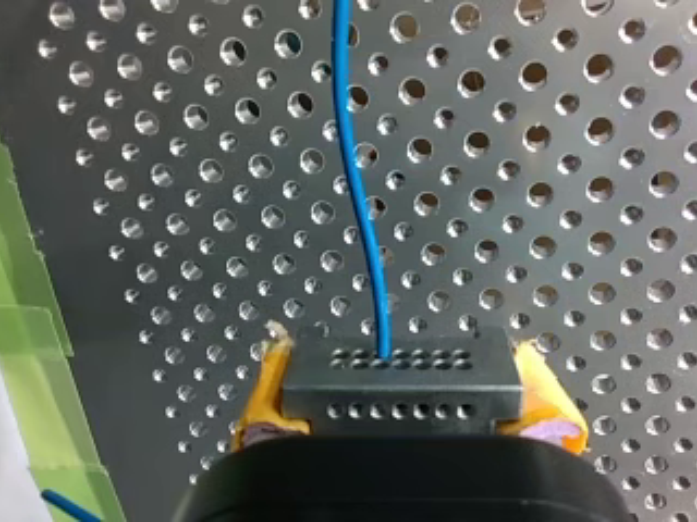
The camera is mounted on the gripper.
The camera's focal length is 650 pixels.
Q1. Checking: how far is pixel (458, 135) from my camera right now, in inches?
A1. 8.9 in

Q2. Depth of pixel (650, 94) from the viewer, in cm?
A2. 20.7 cm

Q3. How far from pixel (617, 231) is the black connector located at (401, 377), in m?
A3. 0.148 m

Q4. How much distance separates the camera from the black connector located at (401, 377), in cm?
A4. 11.0 cm

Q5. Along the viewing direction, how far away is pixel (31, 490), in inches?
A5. 13.9 in

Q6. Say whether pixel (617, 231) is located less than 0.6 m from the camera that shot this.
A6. yes

